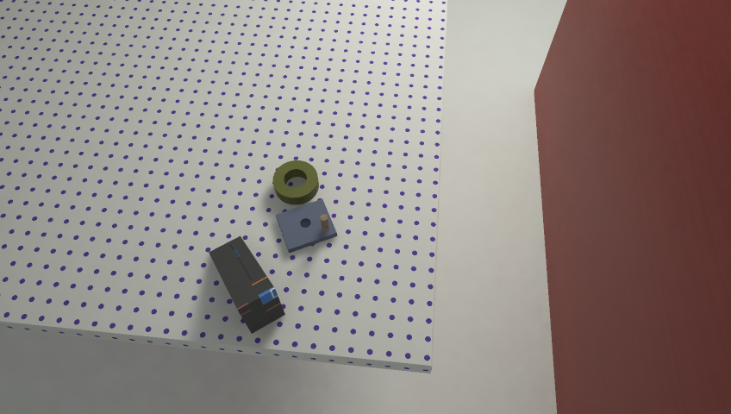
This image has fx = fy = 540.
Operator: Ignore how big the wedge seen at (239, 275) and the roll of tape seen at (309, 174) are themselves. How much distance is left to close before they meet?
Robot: 3.0 inches
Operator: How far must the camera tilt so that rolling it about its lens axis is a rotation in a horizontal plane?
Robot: 31°
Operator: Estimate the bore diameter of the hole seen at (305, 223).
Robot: 0.6 inches
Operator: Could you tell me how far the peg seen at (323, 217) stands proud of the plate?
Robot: 1.2 inches
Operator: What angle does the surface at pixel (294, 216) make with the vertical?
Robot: 90°
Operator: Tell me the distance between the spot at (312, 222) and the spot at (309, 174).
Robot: 2.8 inches
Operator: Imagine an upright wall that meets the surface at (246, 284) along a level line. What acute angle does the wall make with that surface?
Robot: 58°
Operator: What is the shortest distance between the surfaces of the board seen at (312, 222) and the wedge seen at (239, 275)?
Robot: 1.7 inches
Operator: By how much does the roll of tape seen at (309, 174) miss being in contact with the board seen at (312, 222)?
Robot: 0.3 inches
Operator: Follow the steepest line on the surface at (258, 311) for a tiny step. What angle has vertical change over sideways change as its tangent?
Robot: 90°
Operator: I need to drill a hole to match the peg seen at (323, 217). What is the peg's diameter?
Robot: 0.4 inches
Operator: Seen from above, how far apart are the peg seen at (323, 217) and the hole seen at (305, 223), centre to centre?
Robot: 1.1 inches
